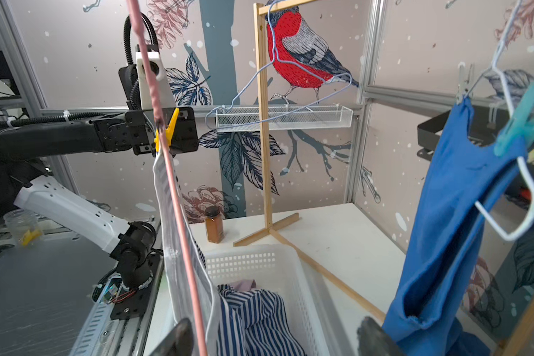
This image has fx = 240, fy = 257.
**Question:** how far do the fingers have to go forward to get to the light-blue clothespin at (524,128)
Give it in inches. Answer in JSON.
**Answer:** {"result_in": 4.9}

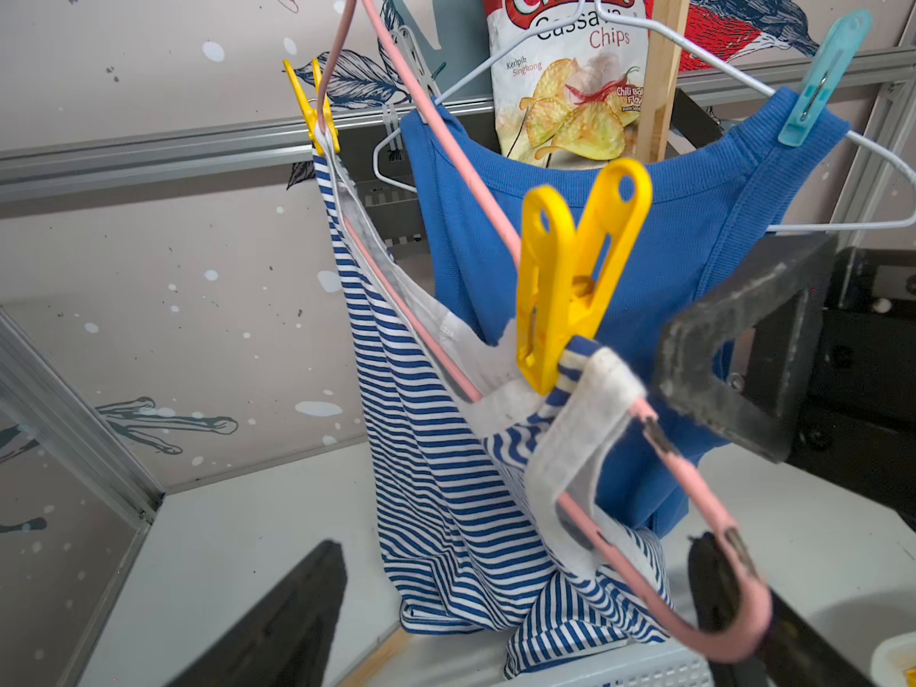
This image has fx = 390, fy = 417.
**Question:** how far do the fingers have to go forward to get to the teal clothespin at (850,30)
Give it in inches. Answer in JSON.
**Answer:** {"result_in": 6.5}

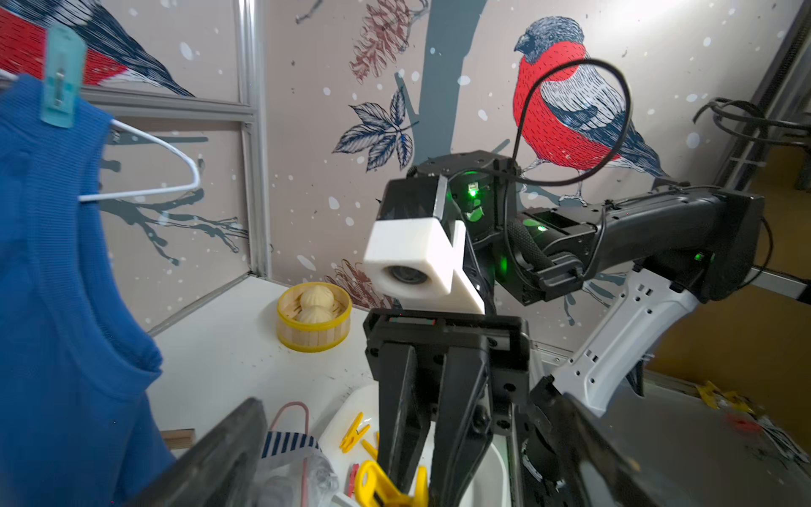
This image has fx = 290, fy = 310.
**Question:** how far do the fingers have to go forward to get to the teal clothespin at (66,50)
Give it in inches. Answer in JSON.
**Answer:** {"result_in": 5.7}

